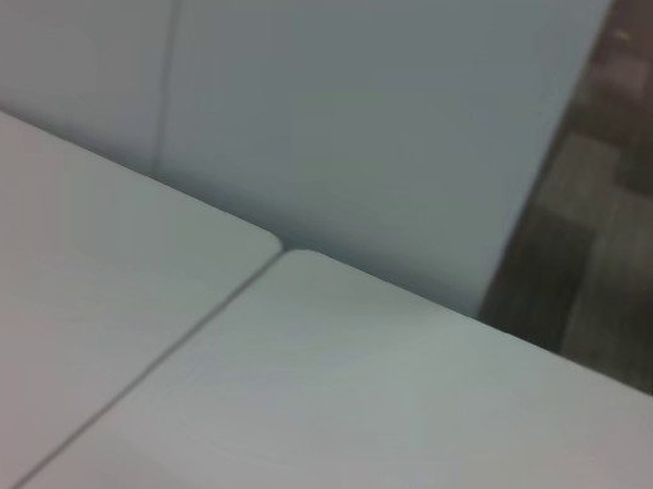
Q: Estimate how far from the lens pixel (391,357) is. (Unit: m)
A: 0.664 metres, roughly.
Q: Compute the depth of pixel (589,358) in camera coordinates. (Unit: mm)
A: Roughly 1824 millimetres from the viewpoint.
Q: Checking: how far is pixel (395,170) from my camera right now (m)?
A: Looks like 0.738 metres.
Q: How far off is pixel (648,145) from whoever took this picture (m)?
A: Roughly 3.089 metres.
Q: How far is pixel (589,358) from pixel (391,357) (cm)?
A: The distance is about 129.8 centimetres.
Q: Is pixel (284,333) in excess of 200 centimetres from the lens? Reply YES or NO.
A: NO
